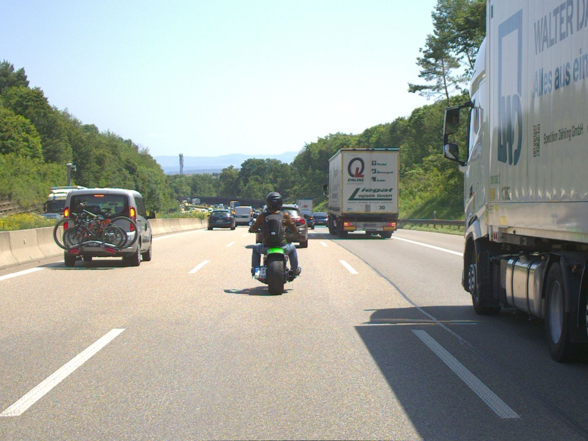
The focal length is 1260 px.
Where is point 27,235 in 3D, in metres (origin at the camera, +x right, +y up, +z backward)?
(-6.50, -0.37, -30.75)

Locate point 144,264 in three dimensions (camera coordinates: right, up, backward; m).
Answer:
(-3.44, -1.01, -28.93)

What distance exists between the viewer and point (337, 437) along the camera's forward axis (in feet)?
26.9

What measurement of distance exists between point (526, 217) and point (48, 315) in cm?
664

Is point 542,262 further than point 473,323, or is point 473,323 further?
point 473,323

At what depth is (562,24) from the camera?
1183 cm

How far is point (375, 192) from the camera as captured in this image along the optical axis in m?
54.7

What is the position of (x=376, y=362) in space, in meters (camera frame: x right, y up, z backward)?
(0.77, -1.33, -11.82)

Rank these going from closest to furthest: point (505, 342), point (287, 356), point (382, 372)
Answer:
1. point (382, 372)
2. point (287, 356)
3. point (505, 342)

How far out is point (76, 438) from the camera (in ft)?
26.5

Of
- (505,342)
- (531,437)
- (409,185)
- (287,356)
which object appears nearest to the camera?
(531,437)

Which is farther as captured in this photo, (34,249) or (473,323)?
(34,249)

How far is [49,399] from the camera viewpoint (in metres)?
9.65

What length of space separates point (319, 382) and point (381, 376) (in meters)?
0.69

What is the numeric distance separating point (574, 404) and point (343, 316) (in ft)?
24.0

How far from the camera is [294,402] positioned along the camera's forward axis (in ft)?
31.3

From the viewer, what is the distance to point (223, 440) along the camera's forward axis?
7.98m

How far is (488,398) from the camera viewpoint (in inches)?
385

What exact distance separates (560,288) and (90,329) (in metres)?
5.69

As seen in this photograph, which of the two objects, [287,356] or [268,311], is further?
[268,311]

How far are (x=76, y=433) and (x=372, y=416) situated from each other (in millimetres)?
2159

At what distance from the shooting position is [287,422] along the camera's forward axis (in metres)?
8.65

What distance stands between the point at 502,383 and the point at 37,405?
3.87 m
